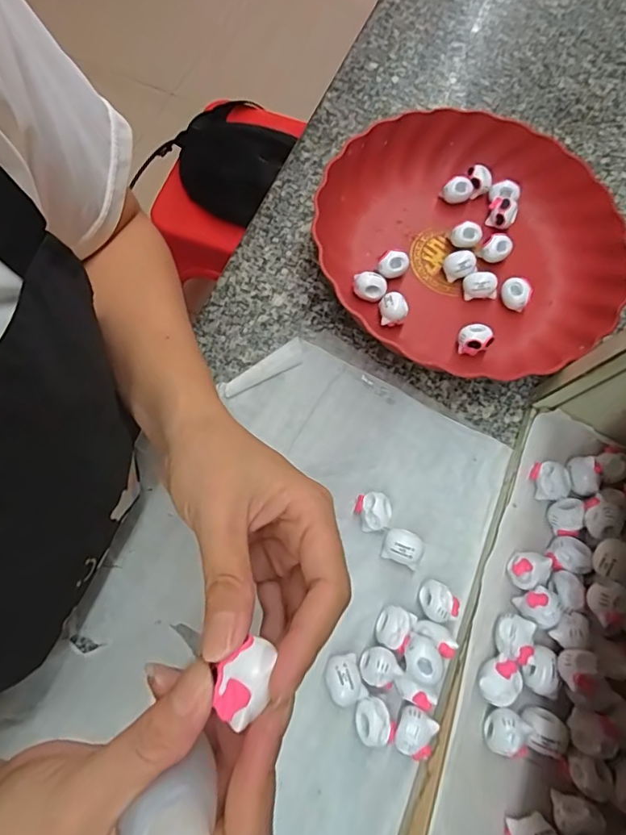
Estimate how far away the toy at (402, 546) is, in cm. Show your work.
Opposite edges: (383, 539), (422, 556)
Physical span ≈ 2.8 cm
Apparent span = √((422 − 383)² + (556 − 539)²) = 43 px
Focal length ≈ 510 px
Distance = focal length × physical span ÷ apparent span = 510 × 2.8 ÷ 43 = 33.2 cm
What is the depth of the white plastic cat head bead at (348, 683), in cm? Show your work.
Opposite edges: (335, 654), (351, 707)
Physical span ≈ 3.3 cm
Apparent span = √((351 − 335)² + (707 − 654)²) = 55 px
Distance = focal length × physical span ÷ apparent span = 510 × 3.3 ÷ 55 = 30.6 cm
